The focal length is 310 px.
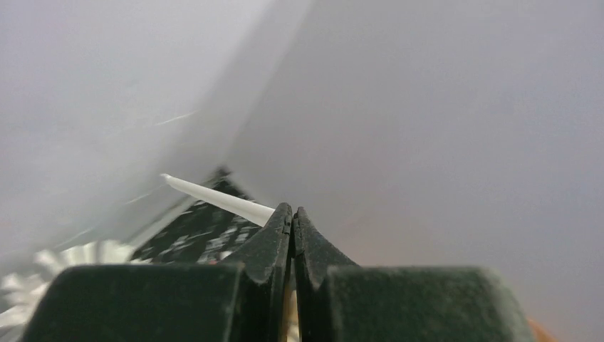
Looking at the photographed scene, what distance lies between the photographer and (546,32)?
1.652 ft

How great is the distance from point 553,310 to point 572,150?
40.6cm

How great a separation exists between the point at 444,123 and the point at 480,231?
27.4 cm

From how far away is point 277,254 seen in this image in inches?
3.42

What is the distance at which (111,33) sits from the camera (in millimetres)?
263

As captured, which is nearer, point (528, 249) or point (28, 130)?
point (28, 130)

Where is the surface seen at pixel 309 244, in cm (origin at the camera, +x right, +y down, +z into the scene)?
(0.4, 2.1, 9.4)

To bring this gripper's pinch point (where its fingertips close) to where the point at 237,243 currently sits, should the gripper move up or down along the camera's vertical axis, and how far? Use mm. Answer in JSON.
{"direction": "down", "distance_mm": 154}

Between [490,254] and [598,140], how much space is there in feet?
1.034

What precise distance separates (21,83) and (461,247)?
827 mm

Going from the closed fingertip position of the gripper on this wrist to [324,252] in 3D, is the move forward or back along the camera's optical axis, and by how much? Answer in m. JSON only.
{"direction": "back", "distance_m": 0.063}

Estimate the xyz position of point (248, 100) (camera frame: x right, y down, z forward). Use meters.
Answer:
(-0.111, -0.170, 0.717)

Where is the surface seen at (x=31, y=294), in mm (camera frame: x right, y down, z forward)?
(-291, 132, 334)

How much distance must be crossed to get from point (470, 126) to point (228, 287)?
0.687m

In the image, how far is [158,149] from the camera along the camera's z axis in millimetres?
492

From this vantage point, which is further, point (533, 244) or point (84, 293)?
point (533, 244)

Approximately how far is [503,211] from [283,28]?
597 millimetres

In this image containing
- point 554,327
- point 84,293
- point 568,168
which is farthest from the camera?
point 554,327

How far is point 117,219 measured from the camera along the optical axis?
549mm

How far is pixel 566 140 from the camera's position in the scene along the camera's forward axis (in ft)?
1.835

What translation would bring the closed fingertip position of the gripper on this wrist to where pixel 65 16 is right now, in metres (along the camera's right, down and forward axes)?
(-0.165, -0.131, 0.070)

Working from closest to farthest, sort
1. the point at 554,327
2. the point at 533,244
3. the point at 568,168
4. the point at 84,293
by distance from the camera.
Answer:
the point at 84,293, the point at 568,168, the point at 533,244, the point at 554,327

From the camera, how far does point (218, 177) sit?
0.876 m

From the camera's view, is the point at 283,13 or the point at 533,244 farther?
the point at 533,244

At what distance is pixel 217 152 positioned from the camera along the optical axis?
0.797 metres

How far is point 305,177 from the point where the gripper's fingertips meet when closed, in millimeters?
675

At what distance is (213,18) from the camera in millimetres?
367
